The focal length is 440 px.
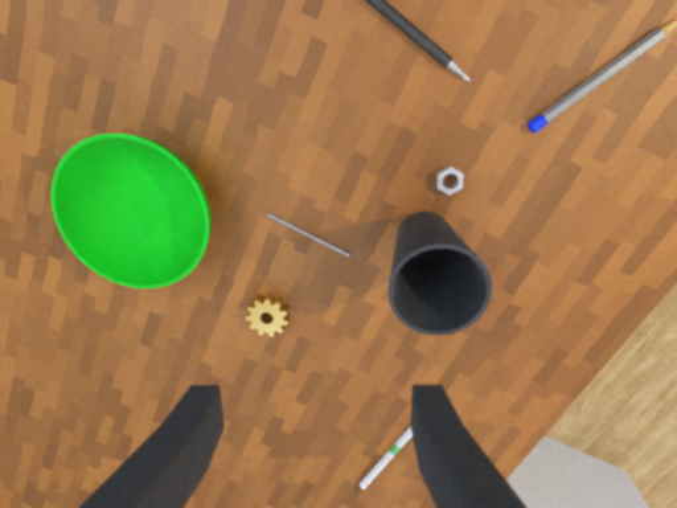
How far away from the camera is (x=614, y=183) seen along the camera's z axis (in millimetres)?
349

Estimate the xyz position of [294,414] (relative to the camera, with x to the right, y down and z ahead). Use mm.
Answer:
(-47, 169, 463)

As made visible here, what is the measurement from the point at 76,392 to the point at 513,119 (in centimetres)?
50.7

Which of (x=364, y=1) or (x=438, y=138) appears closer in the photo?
(x=364, y=1)

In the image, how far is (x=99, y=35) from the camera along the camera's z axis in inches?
13.34

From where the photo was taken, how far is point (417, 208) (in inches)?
14.54

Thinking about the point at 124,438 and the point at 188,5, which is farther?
the point at 124,438

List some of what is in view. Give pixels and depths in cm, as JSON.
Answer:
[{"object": "pen", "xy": [417, 36], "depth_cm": 31.4}, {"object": "cup", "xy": [437, 277], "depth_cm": 35.3}, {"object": "nut", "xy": [455, 185], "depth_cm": 35.3}, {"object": "pencil", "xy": [600, 77], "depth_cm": 31.4}, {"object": "bowl", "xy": [131, 211], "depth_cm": 38.7}, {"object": "gear", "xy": [269, 307], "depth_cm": 40.1}]

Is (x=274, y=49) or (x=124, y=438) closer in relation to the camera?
(x=274, y=49)

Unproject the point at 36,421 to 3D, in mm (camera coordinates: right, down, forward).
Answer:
(-341, 189, 498)

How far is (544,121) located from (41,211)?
431 millimetres

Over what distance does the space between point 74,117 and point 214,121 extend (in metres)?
0.119

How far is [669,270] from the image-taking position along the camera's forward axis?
0.372 meters

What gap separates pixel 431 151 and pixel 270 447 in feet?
1.166

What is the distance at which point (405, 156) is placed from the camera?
1.162ft

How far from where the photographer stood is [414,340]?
418 mm

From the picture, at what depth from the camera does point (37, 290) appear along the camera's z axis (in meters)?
0.431

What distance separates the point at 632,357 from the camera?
49.12 inches
